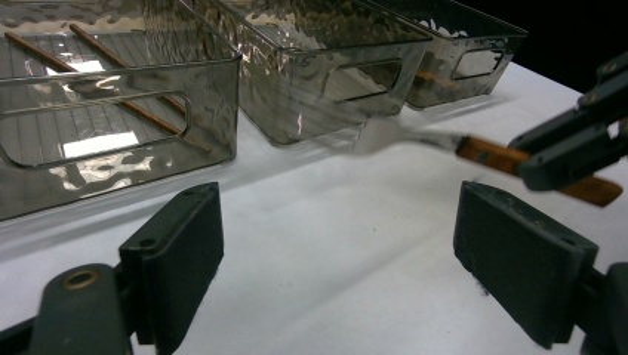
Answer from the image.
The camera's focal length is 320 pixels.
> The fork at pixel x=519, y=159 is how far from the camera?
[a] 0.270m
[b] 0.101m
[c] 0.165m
c
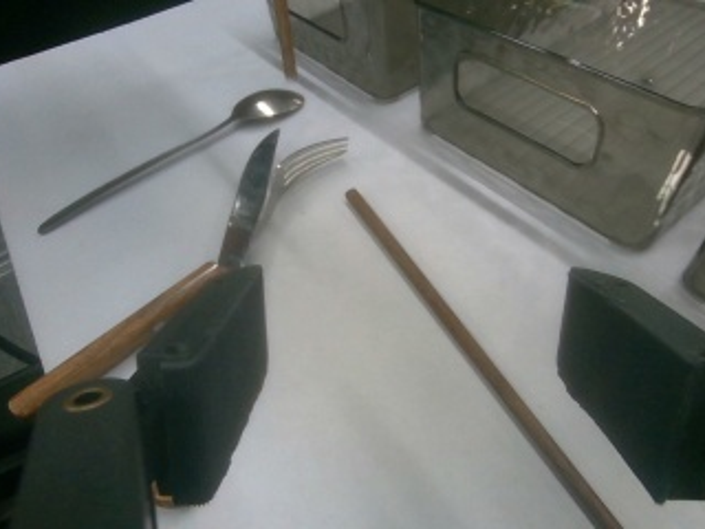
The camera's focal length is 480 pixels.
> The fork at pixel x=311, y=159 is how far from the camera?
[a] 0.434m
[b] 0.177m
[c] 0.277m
c
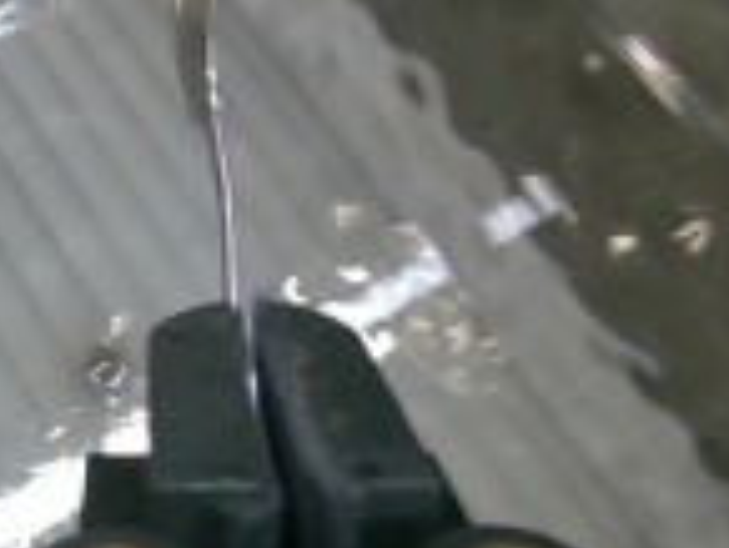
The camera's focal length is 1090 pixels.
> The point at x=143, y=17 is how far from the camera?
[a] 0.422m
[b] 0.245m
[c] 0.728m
b
